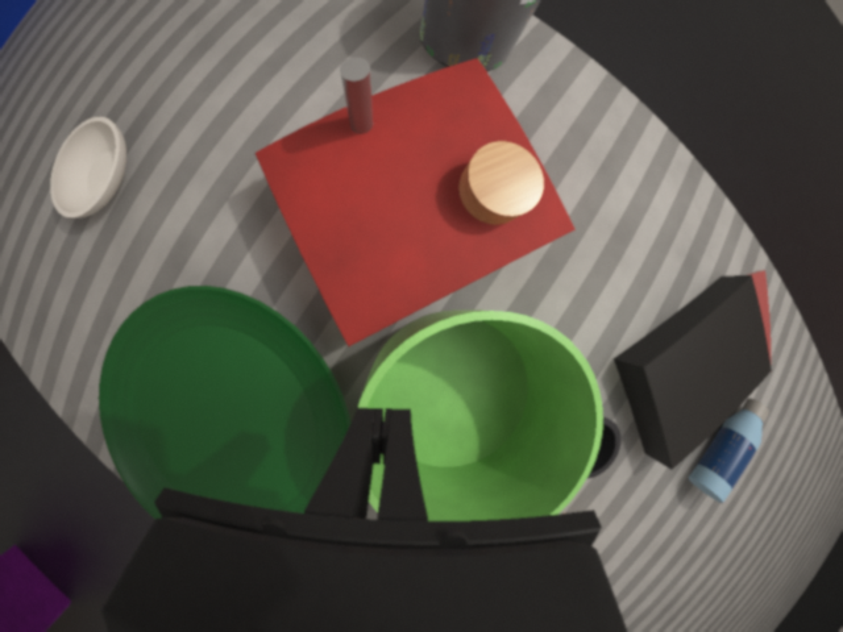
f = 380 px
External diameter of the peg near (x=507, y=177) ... 38 mm
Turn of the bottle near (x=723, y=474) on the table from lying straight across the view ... 50 deg
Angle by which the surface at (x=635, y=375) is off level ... 90 deg
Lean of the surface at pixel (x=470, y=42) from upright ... 0 deg
